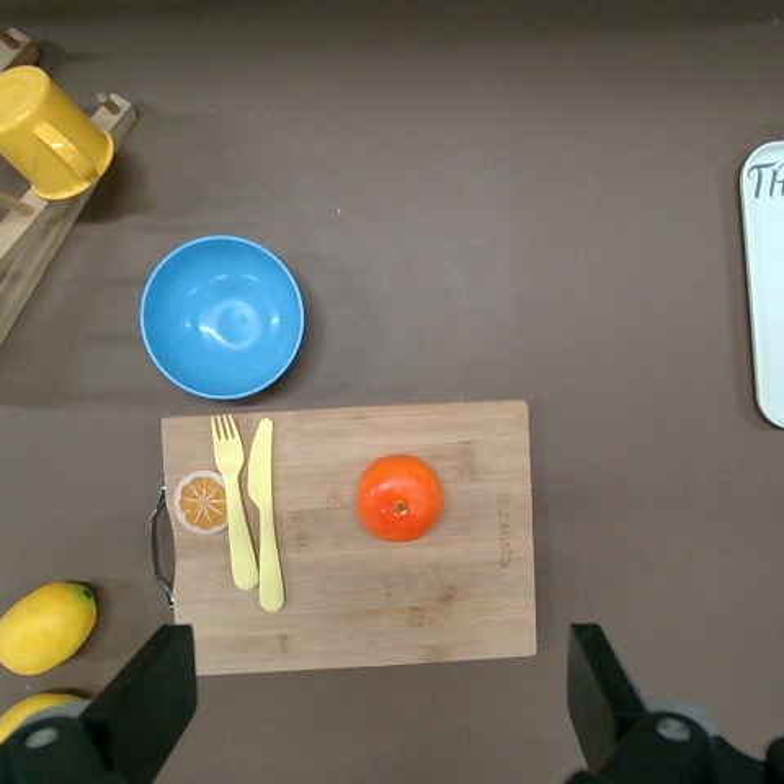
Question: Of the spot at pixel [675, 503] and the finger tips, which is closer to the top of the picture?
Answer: the spot at pixel [675, 503]

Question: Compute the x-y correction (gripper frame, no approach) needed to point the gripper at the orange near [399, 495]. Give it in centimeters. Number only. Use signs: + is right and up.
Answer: (-1.0, -4.9)

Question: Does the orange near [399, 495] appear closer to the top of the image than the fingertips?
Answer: yes

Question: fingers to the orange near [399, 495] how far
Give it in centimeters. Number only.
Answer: 36.0

